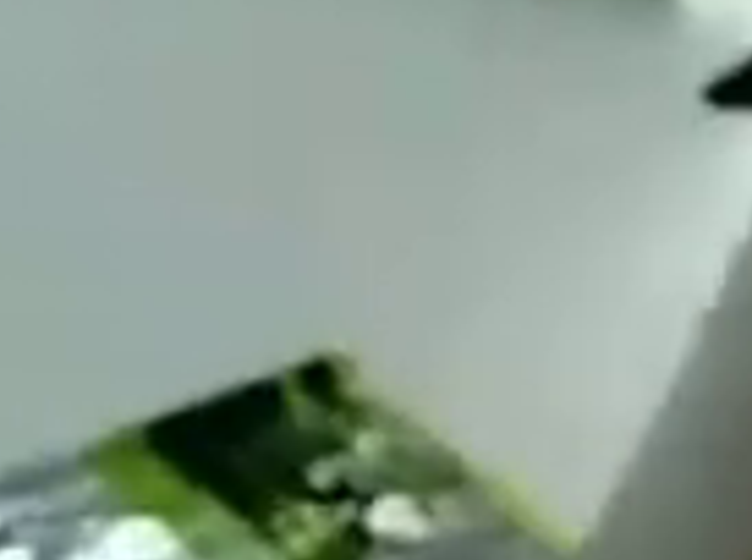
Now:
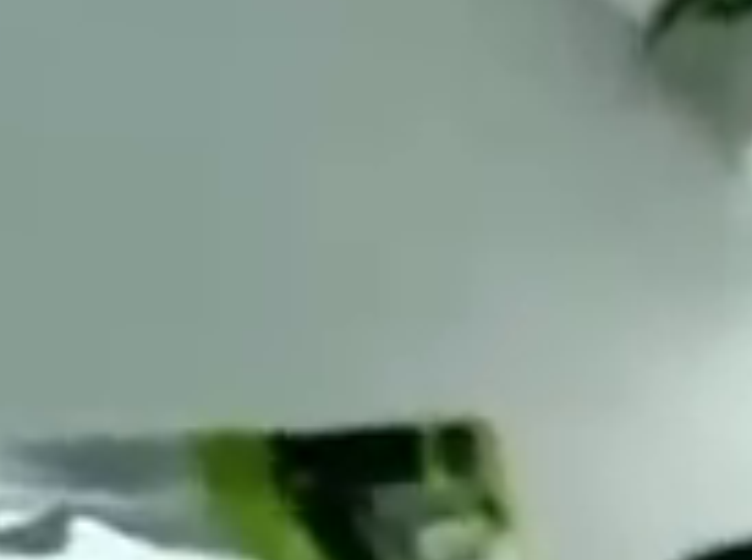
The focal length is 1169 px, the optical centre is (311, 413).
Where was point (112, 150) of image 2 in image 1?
[5, 274]
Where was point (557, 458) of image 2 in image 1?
[421, 352]
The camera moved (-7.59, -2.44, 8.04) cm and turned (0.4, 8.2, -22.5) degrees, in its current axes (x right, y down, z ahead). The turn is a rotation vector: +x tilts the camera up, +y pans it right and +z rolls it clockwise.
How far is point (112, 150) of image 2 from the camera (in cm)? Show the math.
Match in image 1: (5, 274)
Lens distortion: too large to triangulate
Depth by eye: about 26.4 cm
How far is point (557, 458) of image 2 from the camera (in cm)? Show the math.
Match in image 1: (421, 352)
Lens distortion: small
Corrected for the turn = (421, 352) rotated by (-0.4, -8.2, 22.5) degrees = (271, 374)
Shift in x = 271 - 557 = -286 px
Pixels from centre = 271 - 311 = -40 px
Depth = (focal length * move right - pixels from centre * move ahead) / shift = (1169 * (-7.59) - (-40) * 8.04) / (-286) = (-8872.71 - (-321.6)) / (-286) = -8551.11 / (-286) = 29.9 cm
